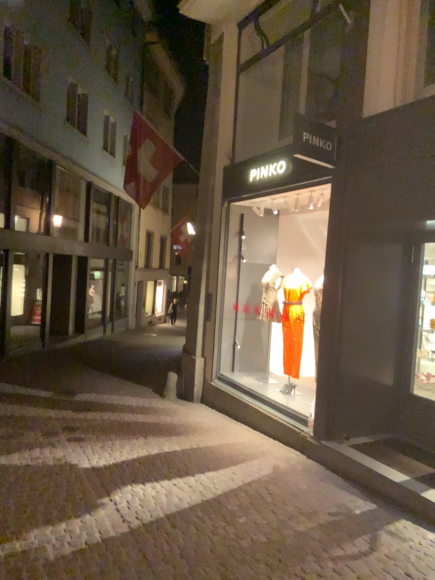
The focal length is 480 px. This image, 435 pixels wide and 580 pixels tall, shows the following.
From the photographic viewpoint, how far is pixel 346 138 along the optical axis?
498cm

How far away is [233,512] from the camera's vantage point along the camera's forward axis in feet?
12.6

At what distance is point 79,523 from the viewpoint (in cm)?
361

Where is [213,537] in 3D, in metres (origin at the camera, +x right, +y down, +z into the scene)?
(-0.03, 1.80, 3.45)

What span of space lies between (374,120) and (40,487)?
15.0ft

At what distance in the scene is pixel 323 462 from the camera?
4.94 metres

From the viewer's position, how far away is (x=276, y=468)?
15.7ft

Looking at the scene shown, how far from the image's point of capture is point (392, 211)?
4465 mm

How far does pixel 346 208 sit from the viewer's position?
4.97 m

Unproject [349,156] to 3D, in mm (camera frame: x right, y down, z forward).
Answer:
(1350, -1300, 4941)

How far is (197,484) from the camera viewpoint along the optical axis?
14.3 feet

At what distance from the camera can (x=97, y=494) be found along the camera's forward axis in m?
4.13

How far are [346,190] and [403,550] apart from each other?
3236mm

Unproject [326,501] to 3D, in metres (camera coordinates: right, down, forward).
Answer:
(0.93, 1.84, 4.09)
